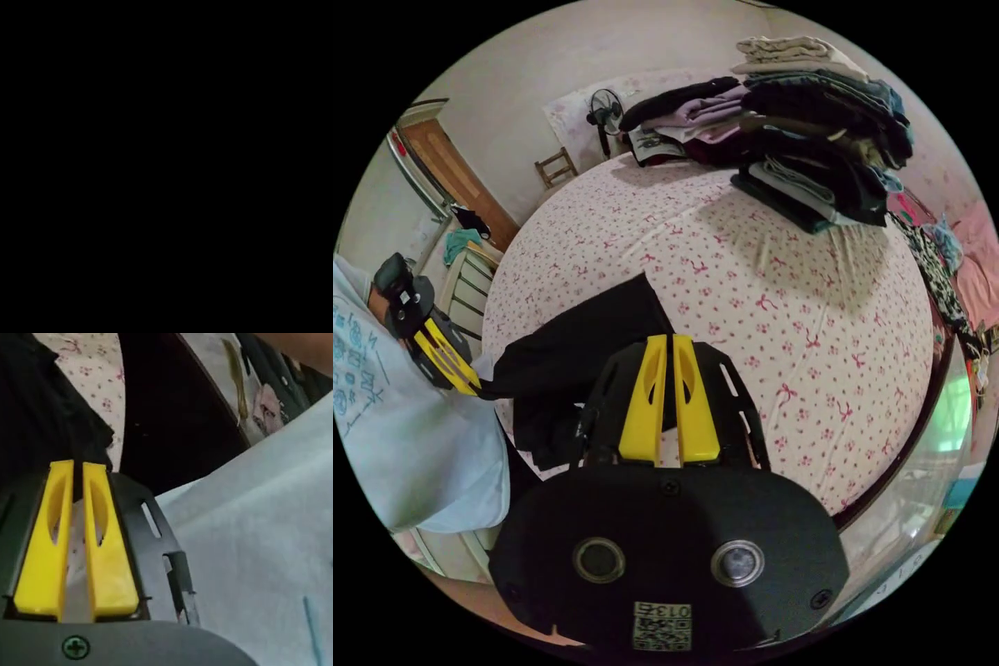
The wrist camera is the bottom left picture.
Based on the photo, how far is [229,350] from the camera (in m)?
0.503

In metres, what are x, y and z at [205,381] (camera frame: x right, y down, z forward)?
(0.090, -0.224, 0.438)

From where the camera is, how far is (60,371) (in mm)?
235

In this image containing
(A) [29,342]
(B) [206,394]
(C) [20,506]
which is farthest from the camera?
(B) [206,394]

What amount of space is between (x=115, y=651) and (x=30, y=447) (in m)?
0.223

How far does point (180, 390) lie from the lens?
44.9 centimetres

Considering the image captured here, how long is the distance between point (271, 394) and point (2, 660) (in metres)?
0.672

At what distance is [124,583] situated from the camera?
71mm

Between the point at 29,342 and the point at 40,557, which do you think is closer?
the point at 40,557

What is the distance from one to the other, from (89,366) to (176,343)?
0.706 ft

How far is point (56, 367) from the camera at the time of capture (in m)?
0.231

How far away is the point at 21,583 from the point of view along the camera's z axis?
0.059 metres

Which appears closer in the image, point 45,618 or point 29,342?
point 45,618

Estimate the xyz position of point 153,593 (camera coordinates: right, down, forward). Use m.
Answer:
(-0.003, 0.029, 0.071)

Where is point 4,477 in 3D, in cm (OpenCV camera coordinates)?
(-15.7, -1.9, 19.1)

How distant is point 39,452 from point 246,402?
46.7 centimetres

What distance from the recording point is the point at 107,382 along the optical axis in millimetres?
295

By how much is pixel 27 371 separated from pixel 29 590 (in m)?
0.241

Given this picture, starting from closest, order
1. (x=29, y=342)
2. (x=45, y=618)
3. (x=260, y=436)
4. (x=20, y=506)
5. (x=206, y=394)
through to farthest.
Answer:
(x=45, y=618) < (x=20, y=506) < (x=29, y=342) < (x=206, y=394) < (x=260, y=436)

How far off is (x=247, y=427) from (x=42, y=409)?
1.411ft

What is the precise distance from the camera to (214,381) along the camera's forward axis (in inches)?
17.48

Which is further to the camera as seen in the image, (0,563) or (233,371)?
(233,371)

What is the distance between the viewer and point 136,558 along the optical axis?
0.258 ft
